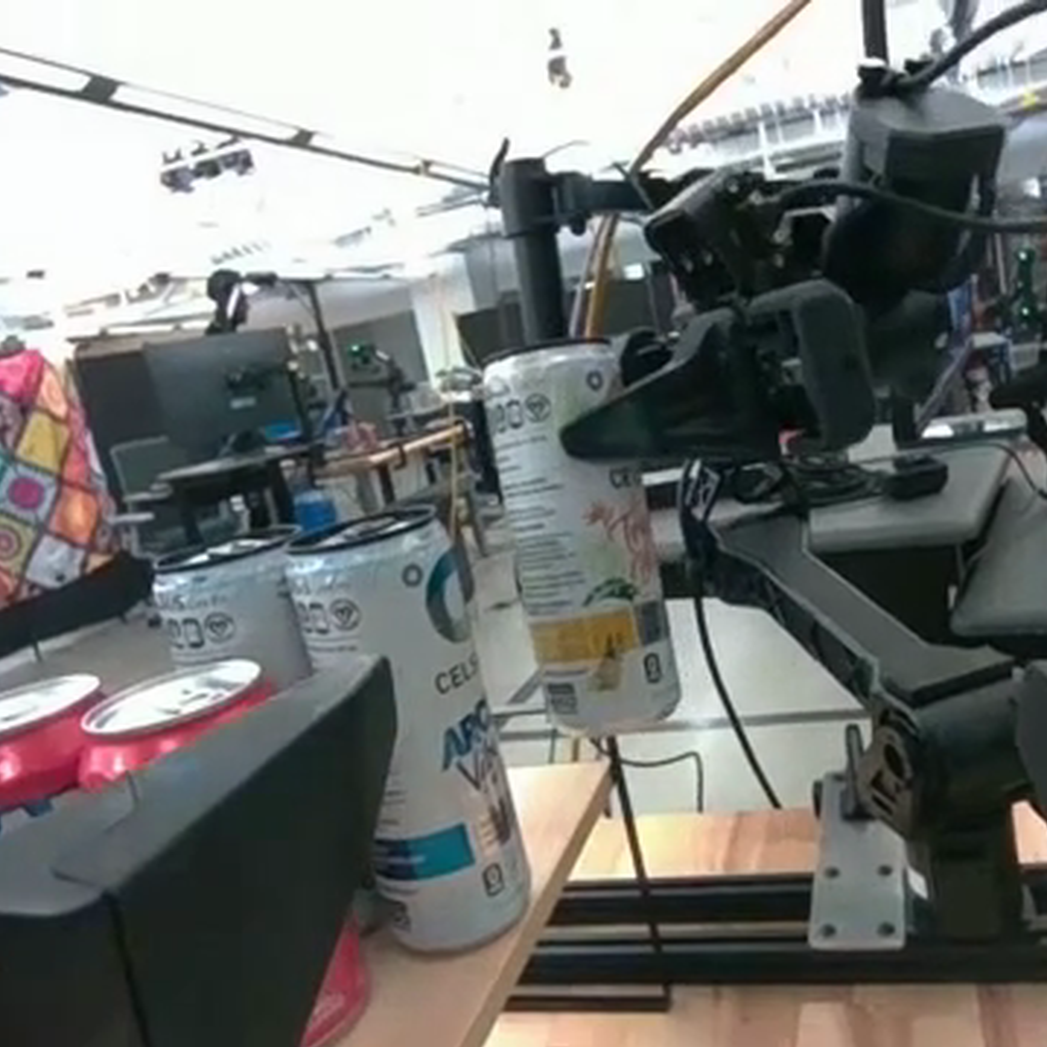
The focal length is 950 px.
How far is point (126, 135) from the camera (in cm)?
488.0
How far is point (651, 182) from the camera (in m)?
0.911
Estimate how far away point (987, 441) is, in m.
1.081
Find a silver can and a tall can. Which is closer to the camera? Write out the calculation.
Silver can: pixel (223, 602), depth ≈ 32.9 cm
Tall can: pixel (593, 596), depth ≈ 36.6 cm
Depths: 32.9 < 36.6
Closer: silver can
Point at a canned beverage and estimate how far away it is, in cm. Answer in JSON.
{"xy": [4, 748], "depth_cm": 29.8}
